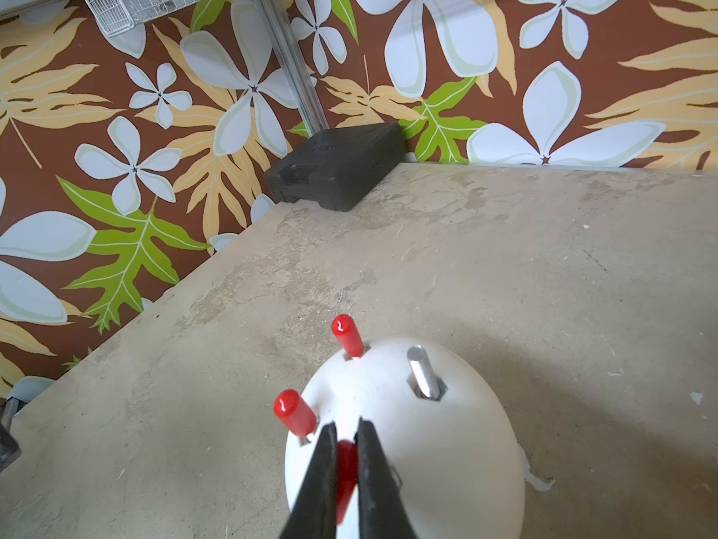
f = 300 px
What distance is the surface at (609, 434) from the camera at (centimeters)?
Approximately 19 centimeters.

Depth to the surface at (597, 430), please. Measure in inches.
It's 8 inches away.

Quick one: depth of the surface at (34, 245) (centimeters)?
Around 44 centimeters.

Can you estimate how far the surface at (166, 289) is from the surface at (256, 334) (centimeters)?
About 34 centimeters.

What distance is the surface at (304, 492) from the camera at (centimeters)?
The camera is 7 centimeters from the surface at (304, 492).

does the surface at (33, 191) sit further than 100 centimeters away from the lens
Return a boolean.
false

